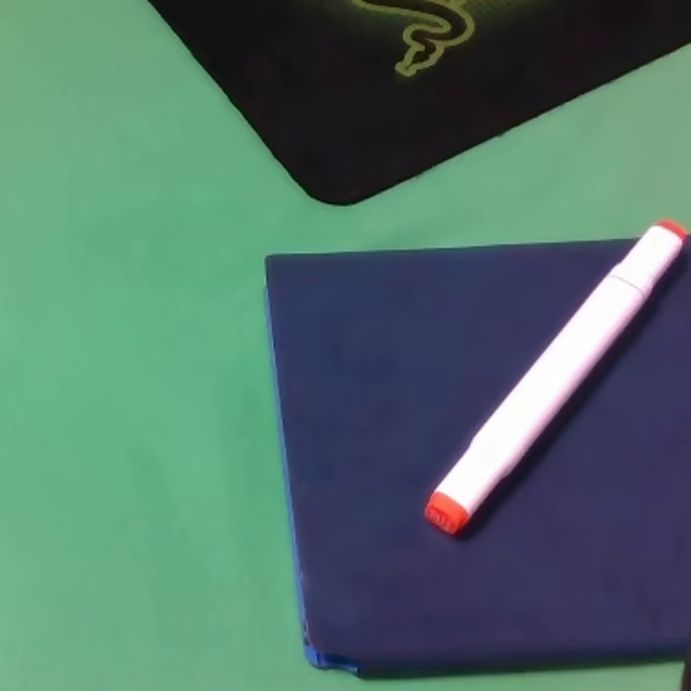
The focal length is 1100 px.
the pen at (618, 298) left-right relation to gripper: right
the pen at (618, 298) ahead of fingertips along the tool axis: 27.6 centimeters
